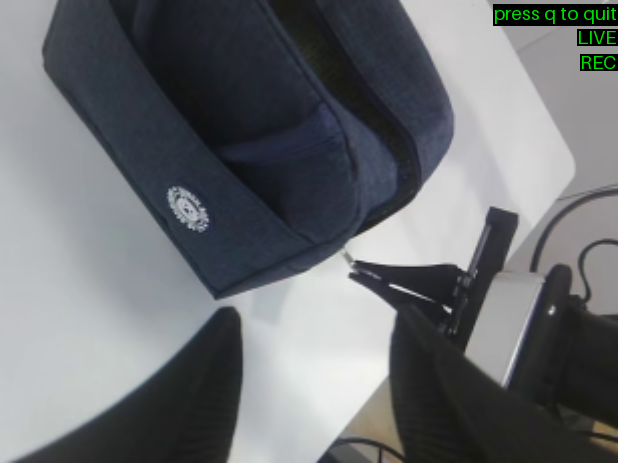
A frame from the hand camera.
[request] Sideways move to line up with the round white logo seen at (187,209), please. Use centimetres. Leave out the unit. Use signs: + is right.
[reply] -8.3
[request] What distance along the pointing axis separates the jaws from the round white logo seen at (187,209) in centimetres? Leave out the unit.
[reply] 19.0
